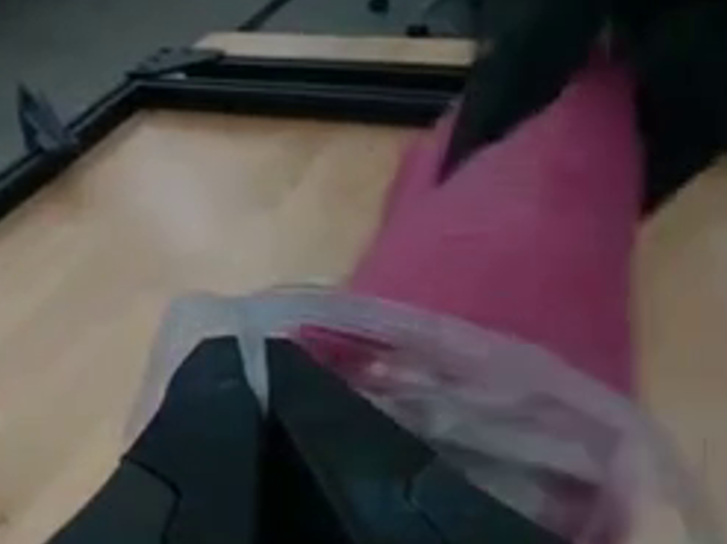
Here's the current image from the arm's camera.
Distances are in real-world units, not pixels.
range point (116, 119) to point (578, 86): 0.59 meters
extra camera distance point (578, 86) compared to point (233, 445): 0.10 meters
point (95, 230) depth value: 0.57 meters
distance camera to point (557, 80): 0.17 meters
